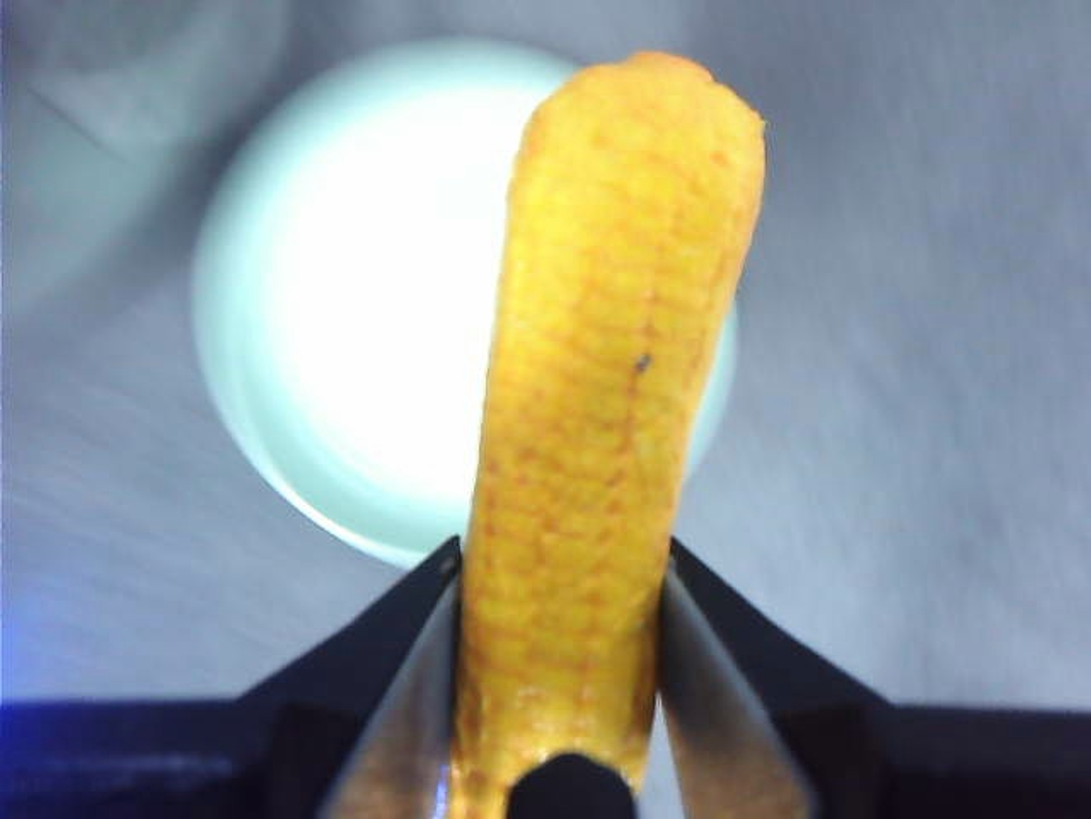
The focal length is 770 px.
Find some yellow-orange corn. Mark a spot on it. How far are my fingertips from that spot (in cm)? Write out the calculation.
Where the fingertips would meet: at (558, 555), depth ≈ 13.4 cm
Yellow-orange corn: at (634, 197), depth ≈ 9.7 cm
Ahead = object depth - fingertip depth = 9.7 - 13.4 = -3.7 cm
Right of the fingertips ≈ 1.0 cm
Down from the fingertips ≈ -5.3 cm
Straight-line distance = sqrt(ahead^2 + right^2 + down^2) = sqrt((-3.7)^2 + 1.0^2 + (-5.3)^2) = 6.5 cm
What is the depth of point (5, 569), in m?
0.291
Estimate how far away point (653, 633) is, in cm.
11.3
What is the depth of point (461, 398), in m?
0.313
